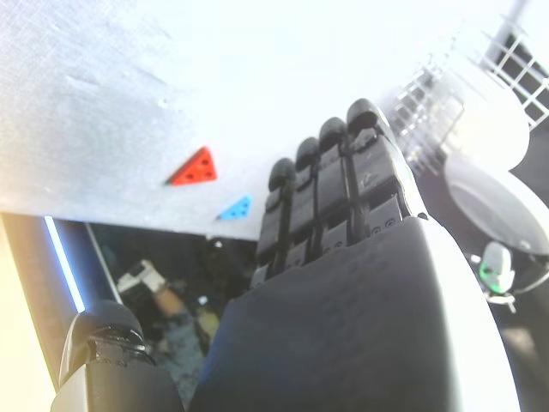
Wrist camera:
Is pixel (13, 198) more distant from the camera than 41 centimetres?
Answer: no
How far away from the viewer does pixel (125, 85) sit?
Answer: 18.4 centimetres
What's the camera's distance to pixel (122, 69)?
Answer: 17.5 centimetres
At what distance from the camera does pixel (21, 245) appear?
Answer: 43.2 centimetres
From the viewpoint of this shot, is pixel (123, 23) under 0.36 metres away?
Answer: yes
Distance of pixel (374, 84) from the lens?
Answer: 35.9 centimetres
